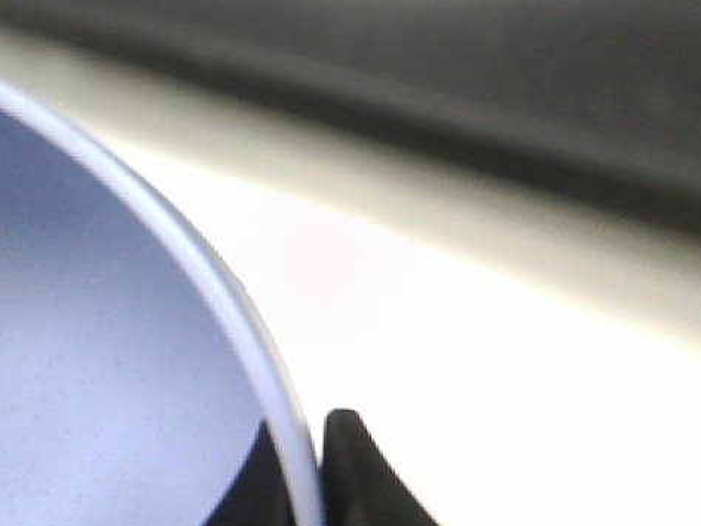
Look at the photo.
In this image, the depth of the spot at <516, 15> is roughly 27.2 cm.
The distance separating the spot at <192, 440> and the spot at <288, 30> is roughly 20.6 cm.
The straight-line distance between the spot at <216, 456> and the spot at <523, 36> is 19.9 cm.
